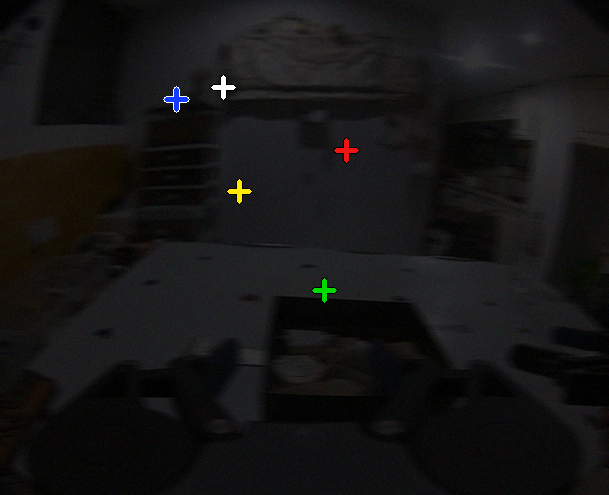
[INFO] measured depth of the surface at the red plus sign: 130.3 cm.
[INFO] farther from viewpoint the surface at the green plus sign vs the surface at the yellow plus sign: The surface at the yellow plus sign.
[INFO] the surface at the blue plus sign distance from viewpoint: 115.2 cm.
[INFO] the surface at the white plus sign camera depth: 114.6 cm.
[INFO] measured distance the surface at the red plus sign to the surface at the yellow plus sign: 58.1 cm.
